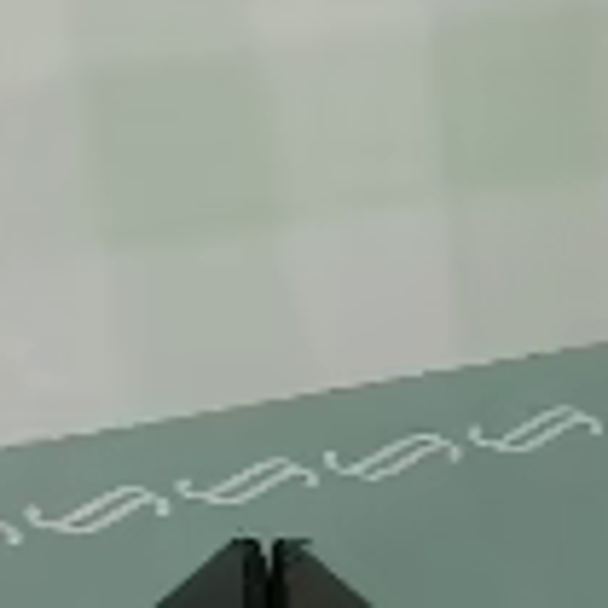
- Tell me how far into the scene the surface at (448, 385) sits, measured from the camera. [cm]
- 33.1 cm.
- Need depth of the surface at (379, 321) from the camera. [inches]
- 12.8 in.
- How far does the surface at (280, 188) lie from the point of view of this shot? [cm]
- 31.8 cm.
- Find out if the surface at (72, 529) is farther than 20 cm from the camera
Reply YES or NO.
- YES.
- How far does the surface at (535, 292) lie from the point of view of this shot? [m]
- 0.331 m.
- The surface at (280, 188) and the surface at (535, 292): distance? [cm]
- 6.6 cm.
